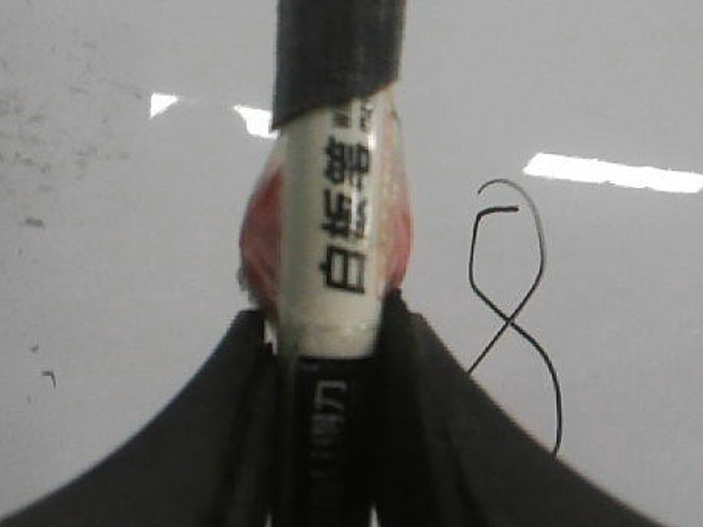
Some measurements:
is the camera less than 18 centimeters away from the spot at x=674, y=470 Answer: No
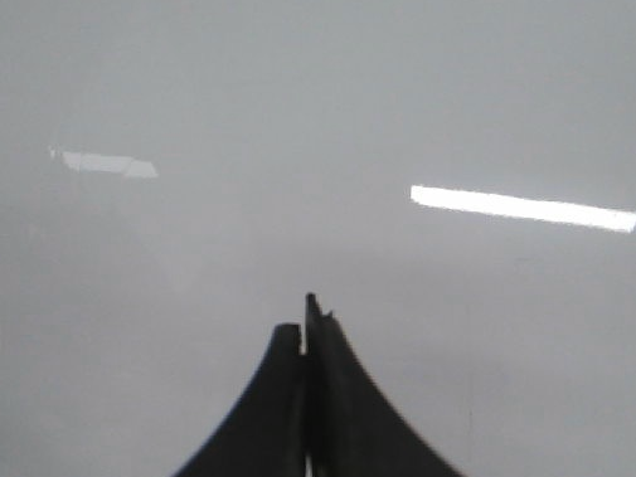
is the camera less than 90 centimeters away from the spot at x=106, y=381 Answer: Yes
